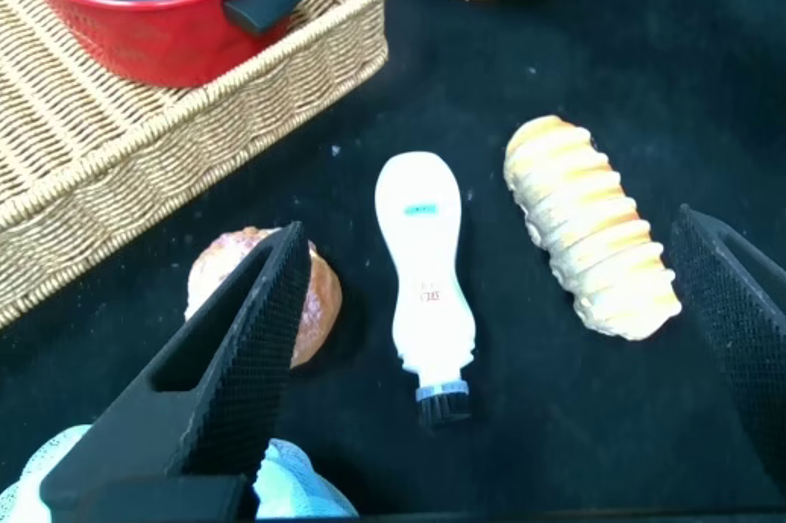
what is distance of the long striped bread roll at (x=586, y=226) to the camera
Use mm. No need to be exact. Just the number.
276
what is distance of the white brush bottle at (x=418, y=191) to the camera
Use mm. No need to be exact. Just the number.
273
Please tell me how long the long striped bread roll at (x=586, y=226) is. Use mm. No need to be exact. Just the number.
143
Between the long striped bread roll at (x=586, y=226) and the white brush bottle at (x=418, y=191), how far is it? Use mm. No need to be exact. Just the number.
96
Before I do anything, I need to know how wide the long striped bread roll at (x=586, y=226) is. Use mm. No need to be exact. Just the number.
58
